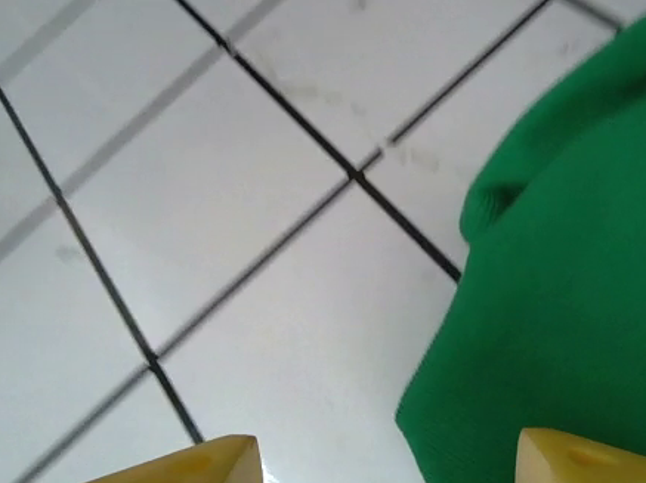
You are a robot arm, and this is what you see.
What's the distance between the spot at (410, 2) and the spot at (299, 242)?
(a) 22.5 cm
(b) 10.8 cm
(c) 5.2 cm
b
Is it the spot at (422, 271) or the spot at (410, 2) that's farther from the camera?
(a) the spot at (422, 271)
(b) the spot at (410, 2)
b
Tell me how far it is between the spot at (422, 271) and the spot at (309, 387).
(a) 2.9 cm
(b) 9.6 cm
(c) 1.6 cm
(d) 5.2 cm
d
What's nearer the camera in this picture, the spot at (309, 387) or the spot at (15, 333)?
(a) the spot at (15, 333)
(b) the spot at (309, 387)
b
